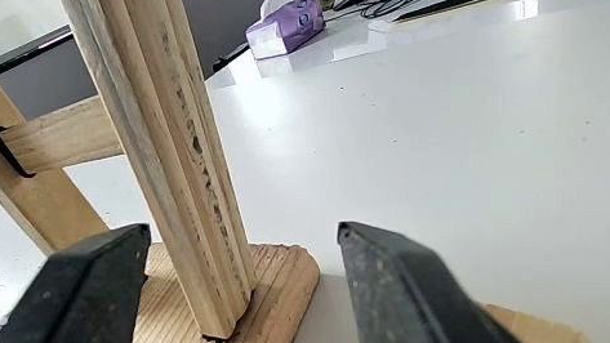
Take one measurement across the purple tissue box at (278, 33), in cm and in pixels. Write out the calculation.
Real span ~ 14.7 cm
Edge pixels: (252, 51), (320, 7)
Apparent span = sqrt((320 - 252)**2 + (51 - 7)**2) = 81 px
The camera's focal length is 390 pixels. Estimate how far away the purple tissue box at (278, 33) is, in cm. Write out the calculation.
Depth = focal length * real span / apparent span = 390 * 14.7 / 81 = 70.8 cm
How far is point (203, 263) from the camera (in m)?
0.156
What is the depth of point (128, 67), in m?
0.116
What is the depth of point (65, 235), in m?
0.222
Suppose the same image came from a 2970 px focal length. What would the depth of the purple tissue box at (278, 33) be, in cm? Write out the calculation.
Depth = focal length * real span / apparent span = 2970 * 14.7 / 81 = 539.0 cm
